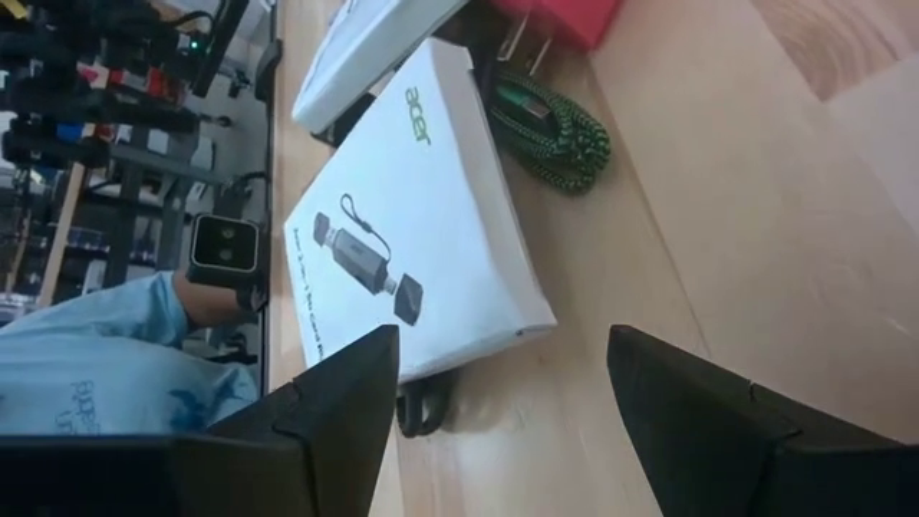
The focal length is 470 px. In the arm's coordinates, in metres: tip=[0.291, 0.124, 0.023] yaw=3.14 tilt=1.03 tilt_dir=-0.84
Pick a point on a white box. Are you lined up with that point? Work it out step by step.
White box: at (412, 177)
Where the gripper would land if it went straight down: (507, 342)
Offset right in the image ≈ -0.021 m
Offset up in the image ≈ 0.047 m
Image right, in the arm's axes = (cos(yaw), sin(yaw)) = (cos(3.14), sin(3.14)) = (-1.000, 0.002)
Image up, in the arm's axes = (-sin(yaw), cos(yaw)) = (-0.002, -1.000)
Move = offset right · image right + offset up · image up = -0.021 · (-1.000, 0.002) + 0.047 · (-0.002, -1.000) = (0.021, -0.047) m
Target = tip + move = (0.291, 0.124) + (0.021, -0.047) = (0.312, 0.077) m
Distance to move = √(0.021² + (-0.047)²) = 0.051 m
Lined up (within 0.02 m)? 0.051 ≥ 0.02, so no
